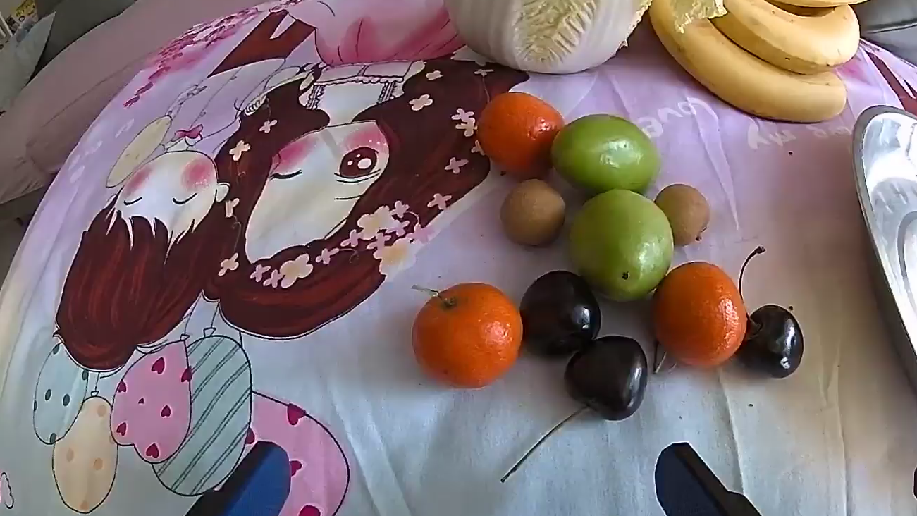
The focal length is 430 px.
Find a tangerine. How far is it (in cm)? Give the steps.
Pixel: (470, 329)
Opposite edges: (411, 335), (521, 335)
Size in the image = 521 - 411 = 110 px
Real size ~ 3.6 cm
Distance from the camera = focal length * real size / size in the image = 430 * 3.6 / 110 = 14.1 cm
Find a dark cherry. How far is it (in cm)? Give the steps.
Pixel: (560, 310)
Opposite edges: (555, 270), (565, 355)
Size in the image = sqrt((565 - 555)**2 + (355 - 270)**2) = 86 px
Real size ~ 3.0 cm
Distance from the camera = focal length * real size / size in the image = 430 * 3.0 / 86 = 15.0 cm
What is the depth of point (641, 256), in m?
0.131
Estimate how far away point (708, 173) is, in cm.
17.8
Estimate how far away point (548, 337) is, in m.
0.147
